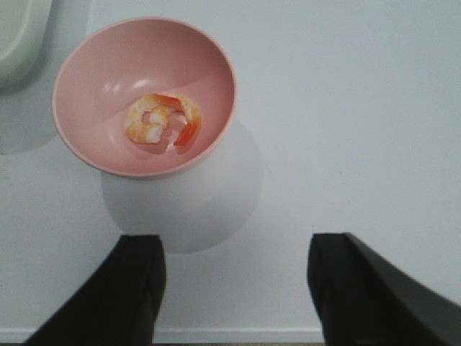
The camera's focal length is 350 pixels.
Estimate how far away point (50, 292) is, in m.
0.272
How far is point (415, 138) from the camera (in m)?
0.323
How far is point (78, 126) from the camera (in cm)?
27.3
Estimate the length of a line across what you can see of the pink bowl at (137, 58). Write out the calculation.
Actual size ≈ 13.2 cm
Edges: (52, 97), (235, 97)
Size in pixels = 235 − 52 = 183 px
